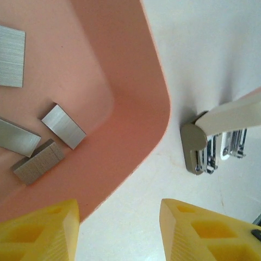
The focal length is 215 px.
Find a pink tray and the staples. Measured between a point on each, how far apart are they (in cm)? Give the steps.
Pink tray: at (132, 70), depth ≈ 11.0 cm
Staples: at (37, 161), depth ≈ 11.7 cm
Gap across the image ≈ 7.0 cm
Depth gap = 11.7 − 11.0 = 0.7 cm
Distance = √(gap across the image² + depth gap²) = √(7.0² + 0.7²) = 7.0 cm
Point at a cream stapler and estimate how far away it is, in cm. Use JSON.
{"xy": [224, 130], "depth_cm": 15.5}
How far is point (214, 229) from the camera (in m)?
0.070
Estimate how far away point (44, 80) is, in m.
0.113
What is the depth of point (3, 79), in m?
0.099
